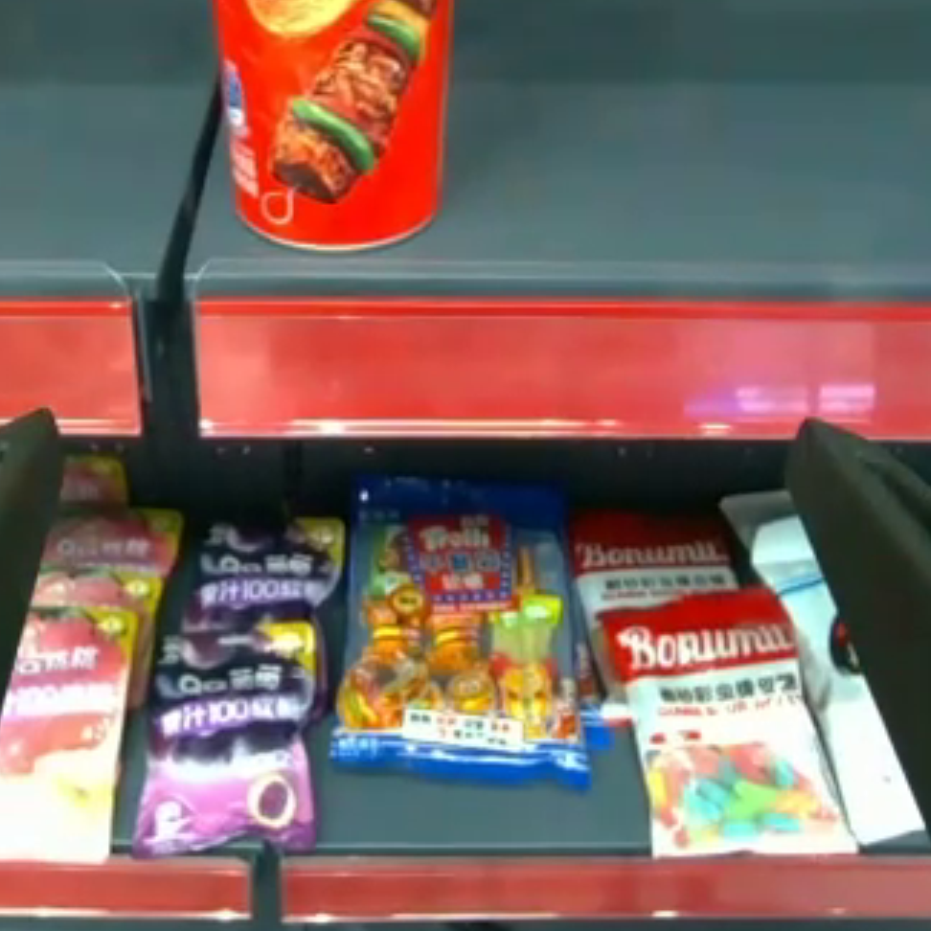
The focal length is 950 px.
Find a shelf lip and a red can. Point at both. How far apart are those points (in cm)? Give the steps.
Shelf lip: pixel (593, 360), depth: about 27.2 cm
Red can: pixel (329, 87), depth: about 25.0 cm
Offset across the image: about 10.3 cm
Depth offset = 27.2 - 25.0 = 2.2 cm
Straight-line distance = sqrt(offset across the image^2 + depth offset^2) = sqrt(10.3^2 + 2.2^2) = 10.5 cm
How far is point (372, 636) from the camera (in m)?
0.633
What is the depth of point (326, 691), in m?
0.624
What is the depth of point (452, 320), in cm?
26.9
